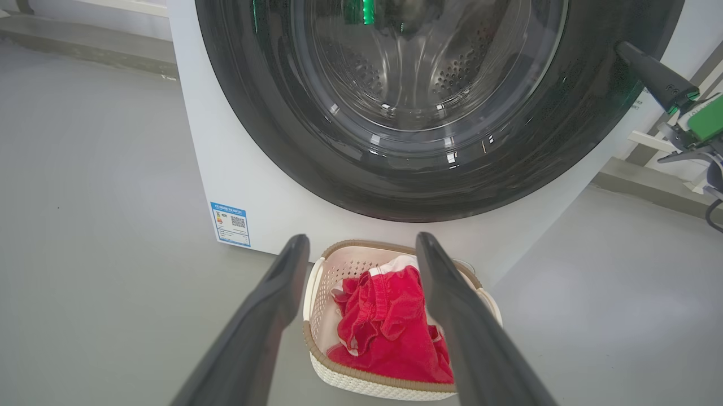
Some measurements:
Question: Pixel (164, 92) vs pixel (356, 272): how much deeper into the scene is the first?
Answer: 0.534 metres

Question: Pixel (630, 180) vs pixel (462, 64): how much deeper into the scene is the first?
Answer: 0.887 metres

Question: Pixel (164, 106) vs pixel (485, 159): how much deeper into the scene is the first?
Answer: 0.642 metres

Question: What's the depth to pixel (241, 75)?
Answer: 0.328 metres

Question: How distant is pixel (164, 106) from pixel (462, 64)?
Answer: 1.128 metres

